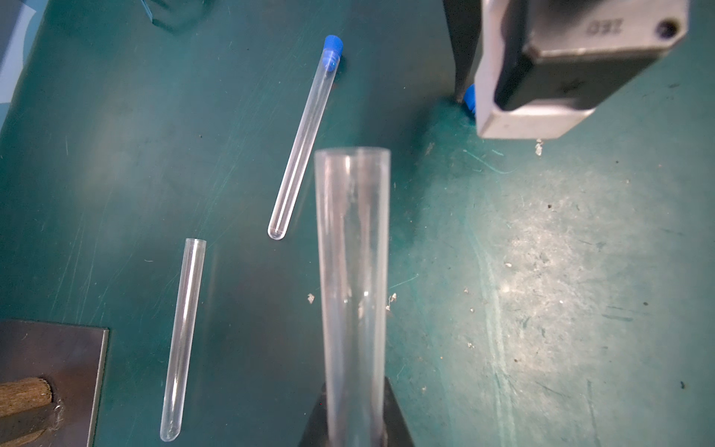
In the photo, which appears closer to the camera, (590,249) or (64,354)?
(590,249)

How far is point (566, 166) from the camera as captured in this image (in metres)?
0.16

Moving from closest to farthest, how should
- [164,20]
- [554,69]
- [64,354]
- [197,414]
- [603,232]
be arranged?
[554,69], [603,232], [197,414], [64,354], [164,20]

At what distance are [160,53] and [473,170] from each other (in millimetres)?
320

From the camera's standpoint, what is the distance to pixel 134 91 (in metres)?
0.26

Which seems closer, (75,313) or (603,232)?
(603,232)

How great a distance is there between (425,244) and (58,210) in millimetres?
363

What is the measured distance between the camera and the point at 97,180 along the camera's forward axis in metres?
0.25

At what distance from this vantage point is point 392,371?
0.17 meters

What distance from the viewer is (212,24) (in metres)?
0.24

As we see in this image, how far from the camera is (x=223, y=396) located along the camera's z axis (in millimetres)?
193

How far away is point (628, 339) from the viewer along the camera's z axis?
145 millimetres

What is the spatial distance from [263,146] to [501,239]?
0.646 feet

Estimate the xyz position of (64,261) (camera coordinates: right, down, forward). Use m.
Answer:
(-0.283, 0.016, 0.245)

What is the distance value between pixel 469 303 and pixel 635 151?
0.14 meters

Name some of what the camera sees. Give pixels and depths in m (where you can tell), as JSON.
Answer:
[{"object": "blue stopper", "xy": [333, 48], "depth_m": 0.199}, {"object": "dark metal base plate", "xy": [50, 368]}, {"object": "clear test tube", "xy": [351, 271]}]

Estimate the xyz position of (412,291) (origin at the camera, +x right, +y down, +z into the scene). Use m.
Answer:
(0.041, 0.032, 0.174)

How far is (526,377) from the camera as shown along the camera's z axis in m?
0.15
